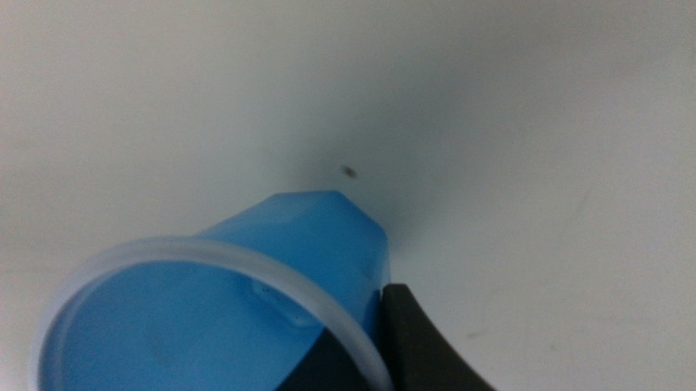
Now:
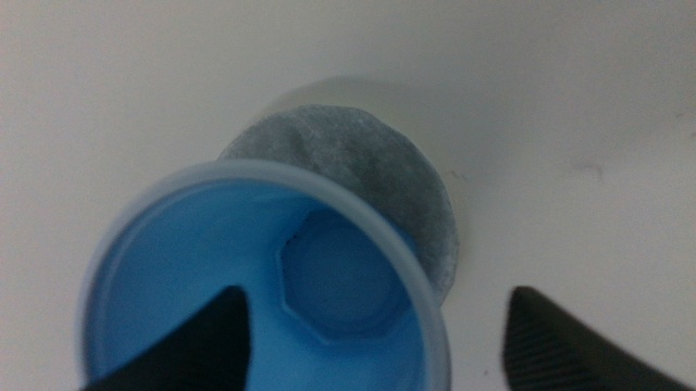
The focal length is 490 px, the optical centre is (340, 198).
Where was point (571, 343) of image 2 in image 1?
on the gripper
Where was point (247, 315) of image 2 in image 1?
on the gripper
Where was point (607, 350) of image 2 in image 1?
on the gripper
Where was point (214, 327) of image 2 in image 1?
on the gripper
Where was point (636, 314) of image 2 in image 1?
out of view
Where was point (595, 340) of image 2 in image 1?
on the gripper
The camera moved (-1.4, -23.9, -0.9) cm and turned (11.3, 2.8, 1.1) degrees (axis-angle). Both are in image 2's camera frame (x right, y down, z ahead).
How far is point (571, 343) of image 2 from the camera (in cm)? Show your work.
In image 1: it moves with the camera, so can't triangulate
Estimated depth ≈ 8.8 cm
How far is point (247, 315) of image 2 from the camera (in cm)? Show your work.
In image 1: it moves with the camera, so can't triangulate
Estimated depth ≈ 12.2 cm
